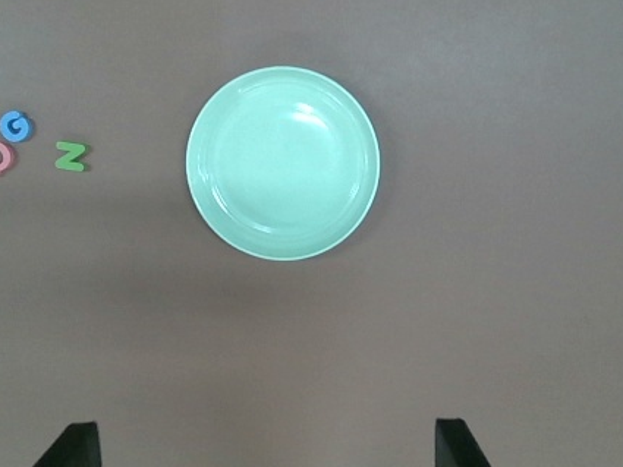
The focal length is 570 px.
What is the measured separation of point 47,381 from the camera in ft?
2.17

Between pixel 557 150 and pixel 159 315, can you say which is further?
pixel 159 315

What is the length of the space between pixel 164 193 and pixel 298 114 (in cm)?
16.8

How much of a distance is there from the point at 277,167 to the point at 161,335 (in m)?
0.23

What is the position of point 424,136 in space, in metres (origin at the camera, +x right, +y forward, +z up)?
(0.118, 0.594, 0.102)

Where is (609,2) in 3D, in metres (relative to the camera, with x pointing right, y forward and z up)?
(0.297, 0.561, 0.232)

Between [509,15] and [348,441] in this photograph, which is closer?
[509,15]

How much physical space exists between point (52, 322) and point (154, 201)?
0.626ft

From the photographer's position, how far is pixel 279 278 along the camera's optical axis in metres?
0.63

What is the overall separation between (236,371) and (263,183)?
0.720 ft

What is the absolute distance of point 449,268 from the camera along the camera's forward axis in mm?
621

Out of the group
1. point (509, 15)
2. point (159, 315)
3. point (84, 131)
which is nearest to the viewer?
point (509, 15)

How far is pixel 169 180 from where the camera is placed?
0.61 meters

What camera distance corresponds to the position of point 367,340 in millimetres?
641

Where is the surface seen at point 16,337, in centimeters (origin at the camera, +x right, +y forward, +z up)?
(-34.2, 65.3, -12.1)

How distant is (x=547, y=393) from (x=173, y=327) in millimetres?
431

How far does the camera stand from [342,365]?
64.8 centimetres

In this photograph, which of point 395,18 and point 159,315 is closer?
point 395,18

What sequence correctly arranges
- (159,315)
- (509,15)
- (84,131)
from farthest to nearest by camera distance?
(159,315), (84,131), (509,15)

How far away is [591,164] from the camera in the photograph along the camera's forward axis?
594 mm

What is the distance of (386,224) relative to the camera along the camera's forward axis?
0.61m

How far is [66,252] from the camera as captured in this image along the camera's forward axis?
0.63 meters

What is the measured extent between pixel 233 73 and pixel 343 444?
43.8 cm
